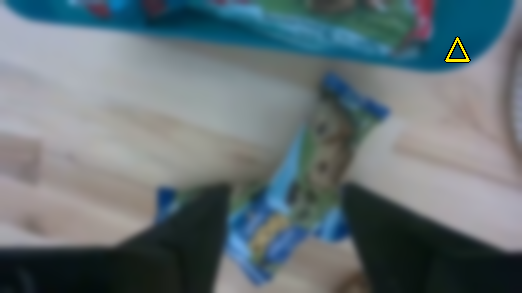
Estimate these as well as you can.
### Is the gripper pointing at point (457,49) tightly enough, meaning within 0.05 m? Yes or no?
No

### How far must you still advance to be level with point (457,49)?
Estimated 0.012 m.

